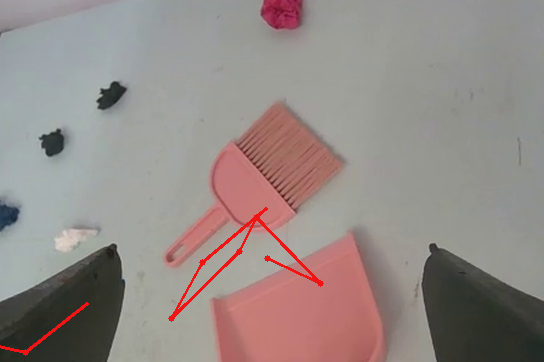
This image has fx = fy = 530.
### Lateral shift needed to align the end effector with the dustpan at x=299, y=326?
2.0 centimetres right

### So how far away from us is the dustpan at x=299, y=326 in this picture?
43.6 centimetres

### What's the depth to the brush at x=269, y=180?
51.5 centimetres

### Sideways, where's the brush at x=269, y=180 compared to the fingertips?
0.6 centimetres left

